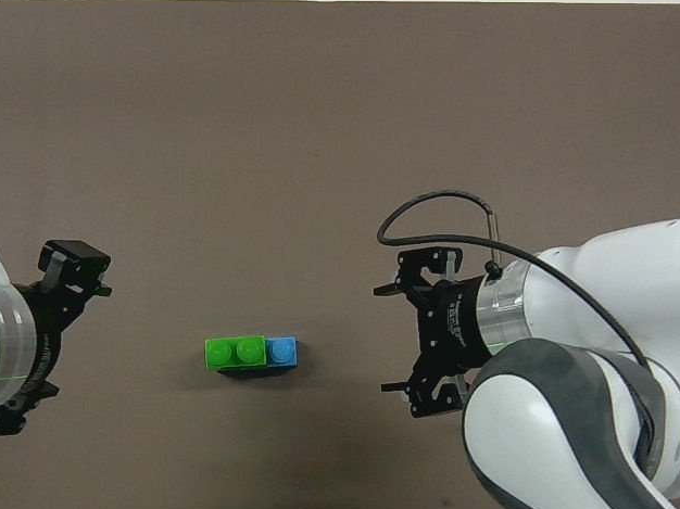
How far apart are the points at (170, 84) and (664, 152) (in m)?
0.592
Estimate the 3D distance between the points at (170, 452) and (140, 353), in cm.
11.7
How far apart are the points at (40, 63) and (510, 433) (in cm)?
74.1
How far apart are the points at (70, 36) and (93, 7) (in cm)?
4.6
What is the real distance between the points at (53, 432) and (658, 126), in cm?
79.2
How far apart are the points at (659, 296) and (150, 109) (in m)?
0.644
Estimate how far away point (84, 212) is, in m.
0.877
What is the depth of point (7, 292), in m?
0.419
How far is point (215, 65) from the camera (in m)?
0.891
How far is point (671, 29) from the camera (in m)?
0.893
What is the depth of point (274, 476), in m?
0.839
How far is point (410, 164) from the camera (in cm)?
87.9
